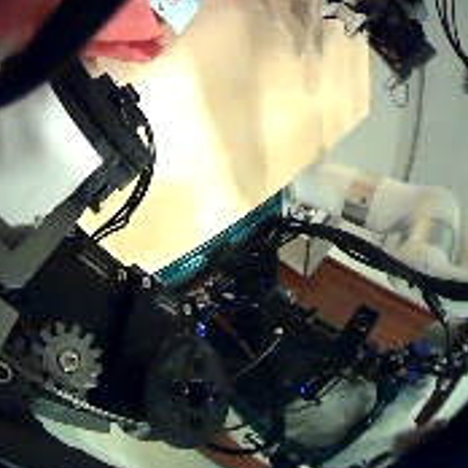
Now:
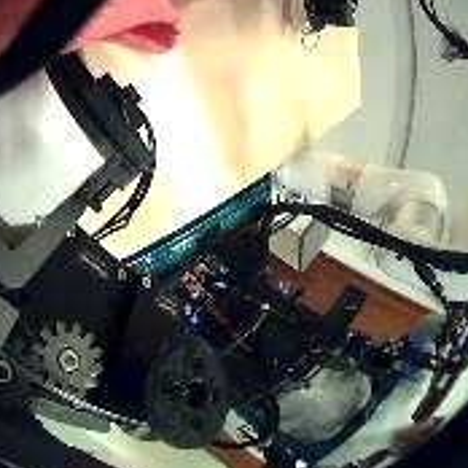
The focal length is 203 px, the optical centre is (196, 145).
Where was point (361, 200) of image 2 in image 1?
[375, 216]
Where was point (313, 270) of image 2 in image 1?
[321, 274]
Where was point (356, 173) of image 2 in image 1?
[370, 188]
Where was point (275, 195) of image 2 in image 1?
[286, 208]
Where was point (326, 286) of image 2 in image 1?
[333, 292]
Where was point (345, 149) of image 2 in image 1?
[353, 154]
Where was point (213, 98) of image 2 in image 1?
[228, 117]
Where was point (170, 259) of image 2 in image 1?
[181, 276]
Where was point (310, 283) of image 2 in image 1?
[317, 289]
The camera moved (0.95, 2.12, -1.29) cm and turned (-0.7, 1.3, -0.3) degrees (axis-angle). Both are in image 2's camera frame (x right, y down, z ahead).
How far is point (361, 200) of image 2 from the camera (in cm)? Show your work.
In image 1: (375, 216)
Lens distortion: too large to triangulate
Depth ≈ 26.2 cm
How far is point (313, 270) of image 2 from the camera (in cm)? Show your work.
In image 1: (321, 274)
Lens distortion: too large to triangulate
Depth ≈ 116.7 cm
